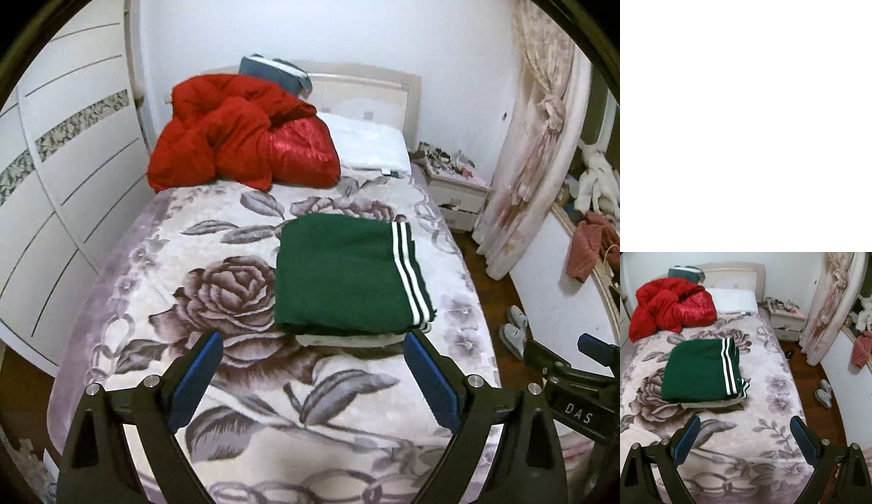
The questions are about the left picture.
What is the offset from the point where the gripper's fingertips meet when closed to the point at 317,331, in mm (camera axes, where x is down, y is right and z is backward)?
(94, 14, -321)

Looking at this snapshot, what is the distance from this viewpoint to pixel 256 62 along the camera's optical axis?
948mm

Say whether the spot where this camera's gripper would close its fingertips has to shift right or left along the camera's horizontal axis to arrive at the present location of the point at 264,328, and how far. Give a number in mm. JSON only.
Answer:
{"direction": "left", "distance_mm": 114}

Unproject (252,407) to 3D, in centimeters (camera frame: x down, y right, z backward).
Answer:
(30.1, -12.3, -42.9)

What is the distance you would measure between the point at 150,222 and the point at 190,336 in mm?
629

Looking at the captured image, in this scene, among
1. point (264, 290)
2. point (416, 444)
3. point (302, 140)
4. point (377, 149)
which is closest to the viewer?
point (416, 444)

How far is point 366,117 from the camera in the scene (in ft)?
4.147

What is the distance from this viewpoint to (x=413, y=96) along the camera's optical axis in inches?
44.23

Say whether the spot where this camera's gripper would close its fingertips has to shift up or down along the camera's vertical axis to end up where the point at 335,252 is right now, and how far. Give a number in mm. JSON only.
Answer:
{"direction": "up", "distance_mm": 62}

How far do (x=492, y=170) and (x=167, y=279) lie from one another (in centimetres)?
221.3

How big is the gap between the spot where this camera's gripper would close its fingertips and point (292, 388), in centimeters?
41.6

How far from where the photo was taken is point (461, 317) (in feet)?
2.148

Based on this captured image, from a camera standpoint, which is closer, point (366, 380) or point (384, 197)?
point (366, 380)

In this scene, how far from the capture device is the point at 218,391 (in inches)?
17.26

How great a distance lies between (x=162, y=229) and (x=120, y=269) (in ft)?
0.797

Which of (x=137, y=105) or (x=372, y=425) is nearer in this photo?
(x=372, y=425)

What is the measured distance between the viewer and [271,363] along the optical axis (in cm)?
50.8

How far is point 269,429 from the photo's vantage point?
40.5 cm

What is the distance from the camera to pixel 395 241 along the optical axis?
0.541m

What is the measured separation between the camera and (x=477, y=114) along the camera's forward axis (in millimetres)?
1119

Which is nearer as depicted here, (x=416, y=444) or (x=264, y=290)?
(x=416, y=444)

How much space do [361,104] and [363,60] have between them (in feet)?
0.980

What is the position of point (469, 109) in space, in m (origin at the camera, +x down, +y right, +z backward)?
(-1.052, 1.079, -1.107)

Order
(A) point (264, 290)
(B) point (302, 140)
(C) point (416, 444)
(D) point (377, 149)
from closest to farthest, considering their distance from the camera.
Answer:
(C) point (416, 444) → (A) point (264, 290) → (B) point (302, 140) → (D) point (377, 149)

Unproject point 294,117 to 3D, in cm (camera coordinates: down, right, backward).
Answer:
(-69.4, -7.3, -98.6)

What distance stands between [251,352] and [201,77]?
1331 millimetres

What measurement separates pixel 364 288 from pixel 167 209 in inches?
35.97
